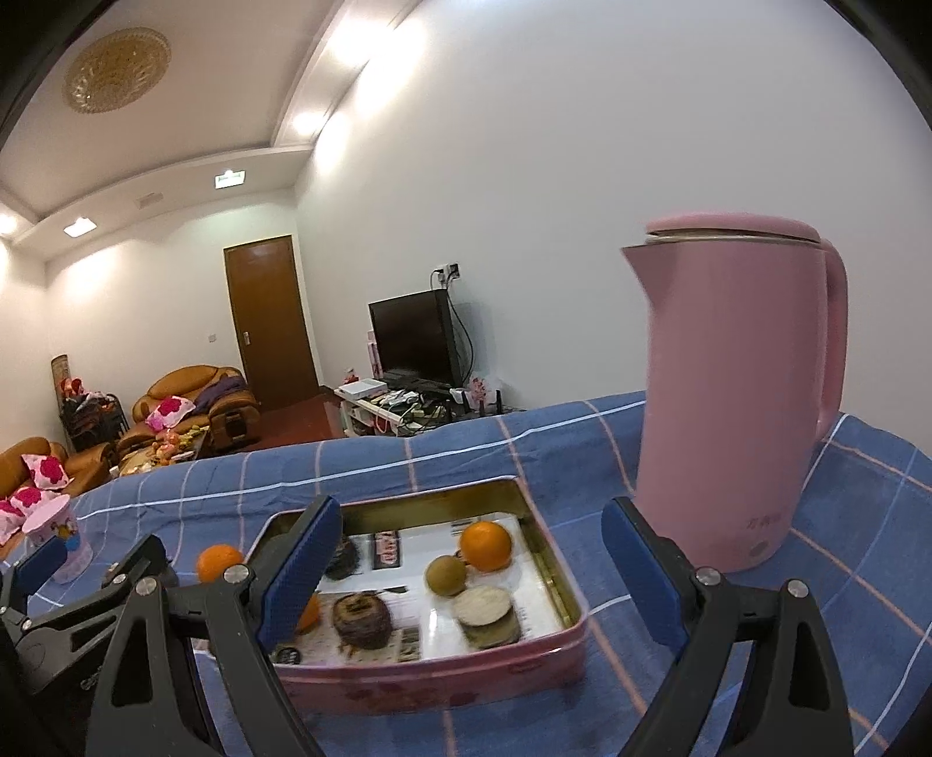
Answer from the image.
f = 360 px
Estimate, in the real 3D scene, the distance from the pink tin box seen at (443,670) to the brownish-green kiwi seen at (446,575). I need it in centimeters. Close to 8 cm.
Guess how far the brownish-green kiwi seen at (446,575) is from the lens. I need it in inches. Approximately 8 in.
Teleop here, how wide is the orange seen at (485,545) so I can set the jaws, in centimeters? That'd be about 4 cm.
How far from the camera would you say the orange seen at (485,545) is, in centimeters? 22 cm, roughly.
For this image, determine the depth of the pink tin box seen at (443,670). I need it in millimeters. Estimated at 121 mm.
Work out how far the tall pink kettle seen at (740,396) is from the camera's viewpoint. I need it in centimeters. Close to 14 cm.
